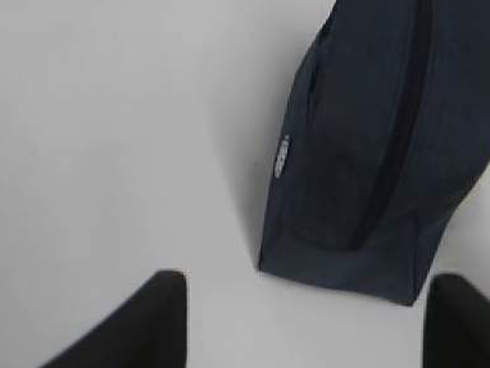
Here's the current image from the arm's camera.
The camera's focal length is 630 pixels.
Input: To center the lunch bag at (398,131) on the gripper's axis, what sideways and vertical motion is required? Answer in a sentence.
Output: The in-plane displacement from the gripper axis to the lunch bag at (398,131) amounts to 53 mm right and 50 mm down.
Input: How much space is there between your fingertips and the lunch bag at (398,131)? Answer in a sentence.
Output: The separation between the fingertips and the lunch bag at (398,131) measures 234 mm.
